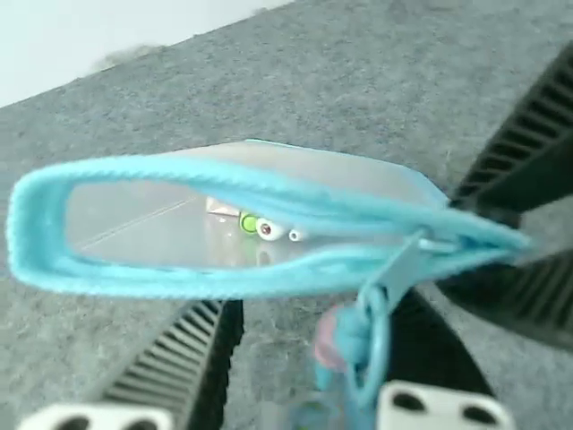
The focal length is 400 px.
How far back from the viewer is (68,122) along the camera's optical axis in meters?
0.329

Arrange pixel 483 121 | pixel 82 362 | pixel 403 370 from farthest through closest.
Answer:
pixel 483 121, pixel 82 362, pixel 403 370

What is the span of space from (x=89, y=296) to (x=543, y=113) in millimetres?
242

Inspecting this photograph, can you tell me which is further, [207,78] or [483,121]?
[207,78]

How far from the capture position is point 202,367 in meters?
0.086

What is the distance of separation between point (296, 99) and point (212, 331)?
236mm

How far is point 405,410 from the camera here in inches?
2.75

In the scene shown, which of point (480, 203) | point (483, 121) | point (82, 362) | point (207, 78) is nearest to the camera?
point (480, 203)

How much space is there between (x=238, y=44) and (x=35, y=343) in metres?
0.267

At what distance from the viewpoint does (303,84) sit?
30.8cm

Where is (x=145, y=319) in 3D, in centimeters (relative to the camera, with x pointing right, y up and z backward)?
(-7.9, -5.7, -22.8)

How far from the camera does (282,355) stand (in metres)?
0.207

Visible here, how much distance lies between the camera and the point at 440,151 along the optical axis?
0.254 metres

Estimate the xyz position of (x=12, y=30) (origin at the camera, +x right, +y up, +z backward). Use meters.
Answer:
(-0.220, 0.151, -0.323)

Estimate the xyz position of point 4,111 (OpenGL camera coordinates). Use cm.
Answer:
(-24.3, 9.2, -34.9)

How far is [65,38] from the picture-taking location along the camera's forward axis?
1.134 feet

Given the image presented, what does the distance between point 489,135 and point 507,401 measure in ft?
0.509

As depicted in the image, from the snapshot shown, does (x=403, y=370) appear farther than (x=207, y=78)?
No

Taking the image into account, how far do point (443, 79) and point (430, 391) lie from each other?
26.2cm

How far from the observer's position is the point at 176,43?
0.362 metres

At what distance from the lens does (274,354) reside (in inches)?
8.18

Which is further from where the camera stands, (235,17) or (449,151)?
(235,17)

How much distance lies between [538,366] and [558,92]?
0.481ft
